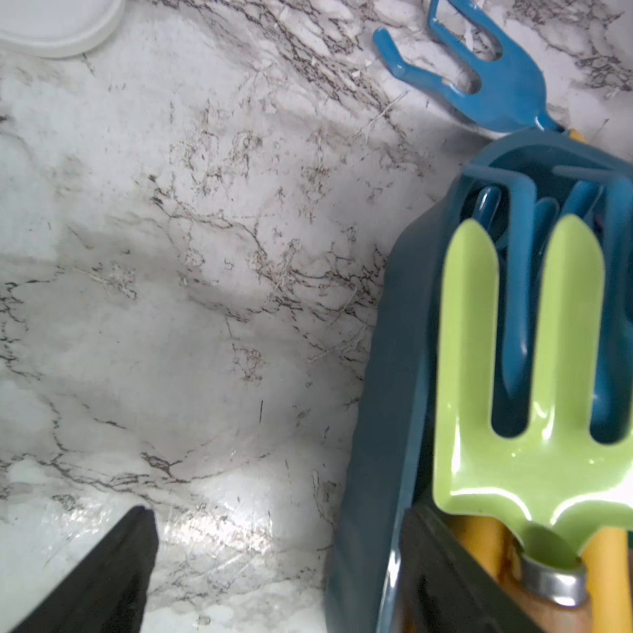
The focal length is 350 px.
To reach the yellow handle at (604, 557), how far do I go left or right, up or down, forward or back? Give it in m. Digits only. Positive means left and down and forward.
(-0.116, 0.036, 0.013)

